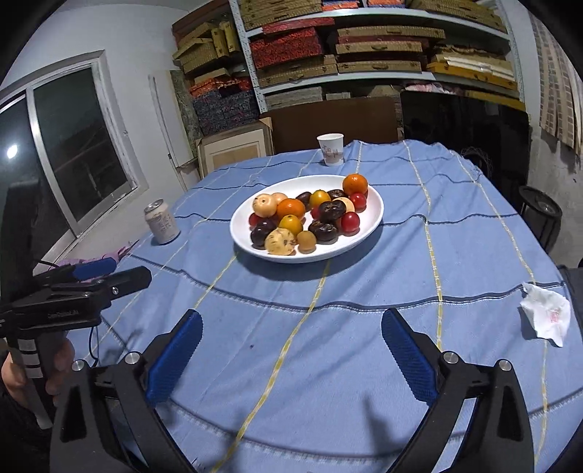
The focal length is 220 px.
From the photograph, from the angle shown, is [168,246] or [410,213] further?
[168,246]

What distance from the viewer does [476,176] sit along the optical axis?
1.261ft

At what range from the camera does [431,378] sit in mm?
57

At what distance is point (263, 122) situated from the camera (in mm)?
1346

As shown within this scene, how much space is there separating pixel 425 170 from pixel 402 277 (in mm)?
379

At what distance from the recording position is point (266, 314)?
260 millimetres

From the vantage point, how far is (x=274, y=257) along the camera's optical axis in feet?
0.921

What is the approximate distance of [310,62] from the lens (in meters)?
1.036

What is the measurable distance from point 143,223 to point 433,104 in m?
1.982

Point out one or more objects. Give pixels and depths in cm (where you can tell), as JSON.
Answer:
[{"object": "white oval plate", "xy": [375, 214], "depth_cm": 33.1}, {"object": "drink can", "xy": [161, 221], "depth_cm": 42.9}, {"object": "paper cup", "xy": [331, 148], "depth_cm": 56.0}, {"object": "crumpled tissue", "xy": [547, 314]}]

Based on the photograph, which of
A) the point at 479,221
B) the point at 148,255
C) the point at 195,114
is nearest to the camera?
the point at 479,221

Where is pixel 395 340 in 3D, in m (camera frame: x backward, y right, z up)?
(-0.091, 0.048, -0.043)

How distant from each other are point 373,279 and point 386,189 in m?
0.260

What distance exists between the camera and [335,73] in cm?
105.5

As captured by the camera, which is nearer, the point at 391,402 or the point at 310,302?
the point at 391,402

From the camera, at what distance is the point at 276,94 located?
1274 millimetres

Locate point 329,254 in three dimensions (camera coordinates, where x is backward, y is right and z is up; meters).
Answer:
(-0.281, 0.046, -0.008)

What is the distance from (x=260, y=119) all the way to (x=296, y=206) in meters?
1.301
